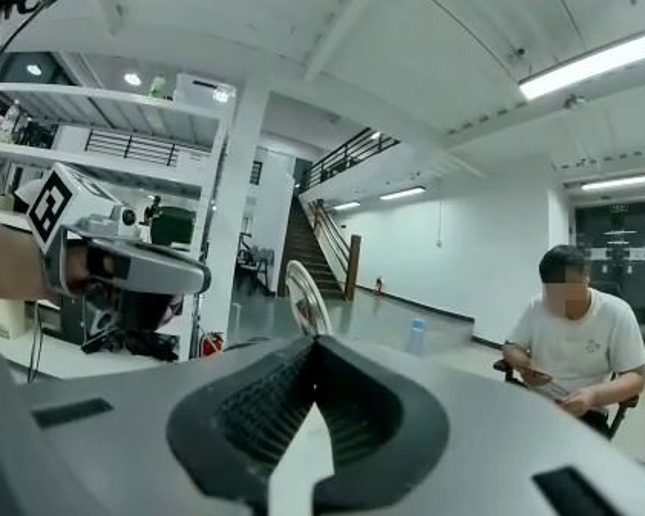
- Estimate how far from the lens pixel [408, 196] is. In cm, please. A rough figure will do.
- Approx. 492 cm
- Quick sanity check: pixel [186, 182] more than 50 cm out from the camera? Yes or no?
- Yes
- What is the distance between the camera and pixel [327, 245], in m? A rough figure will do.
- Approx. 5.20 m
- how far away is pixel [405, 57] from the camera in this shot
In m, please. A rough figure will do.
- Approx. 1.51 m
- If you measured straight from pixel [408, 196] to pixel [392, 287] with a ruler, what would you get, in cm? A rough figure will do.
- Approx. 209 cm
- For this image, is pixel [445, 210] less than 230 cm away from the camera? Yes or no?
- No
